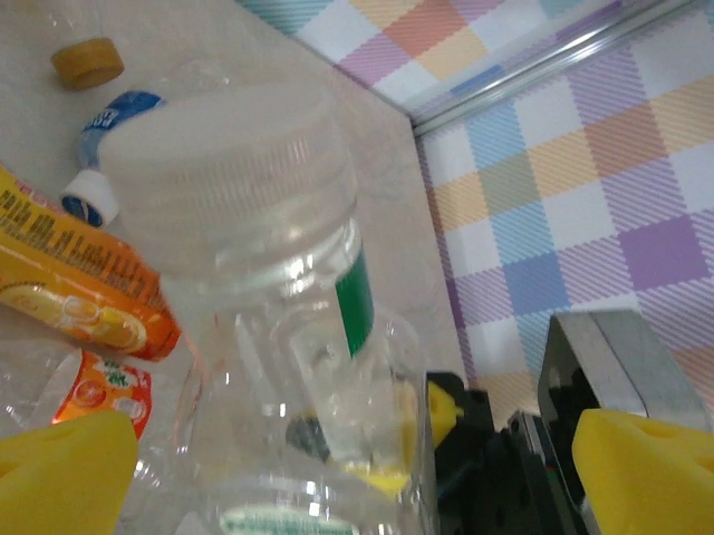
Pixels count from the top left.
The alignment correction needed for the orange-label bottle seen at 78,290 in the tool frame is 14 cm left and 3 cm down.
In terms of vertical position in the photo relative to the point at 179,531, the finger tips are further up.
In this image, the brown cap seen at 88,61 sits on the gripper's left.
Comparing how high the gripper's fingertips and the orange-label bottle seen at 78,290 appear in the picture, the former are lower.
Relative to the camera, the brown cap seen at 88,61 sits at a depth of 28 cm.
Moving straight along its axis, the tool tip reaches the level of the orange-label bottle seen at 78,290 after 13 cm.
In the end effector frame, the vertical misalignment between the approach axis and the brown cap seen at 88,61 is 7 cm up.
